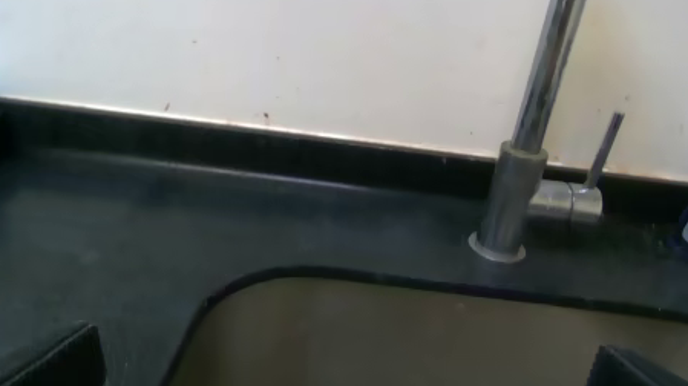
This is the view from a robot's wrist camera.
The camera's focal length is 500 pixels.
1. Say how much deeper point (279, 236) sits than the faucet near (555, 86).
Point (279, 236) is farther by 6.7 centimeters.
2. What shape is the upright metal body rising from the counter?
A tall, slim cylinder
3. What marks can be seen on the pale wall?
The wall has a few small, dark reddish-brown specks on it.
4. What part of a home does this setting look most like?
A kitchen sink area
